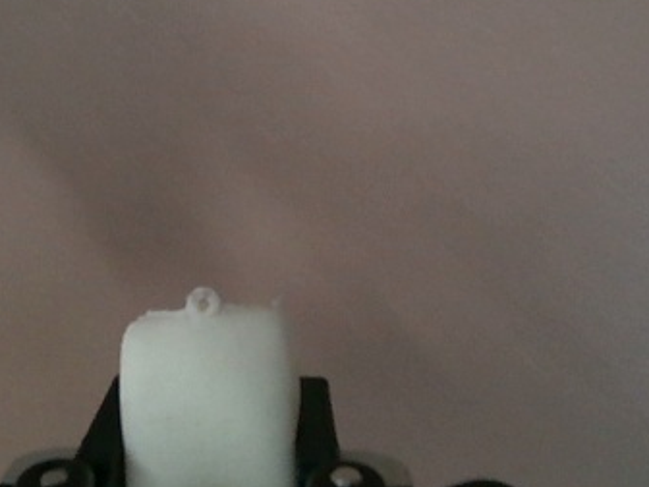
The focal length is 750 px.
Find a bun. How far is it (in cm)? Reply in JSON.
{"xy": [207, 439], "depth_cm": 13.1}
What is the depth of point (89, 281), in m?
0.252
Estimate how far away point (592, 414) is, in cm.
23.2
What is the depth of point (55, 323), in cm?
25.8
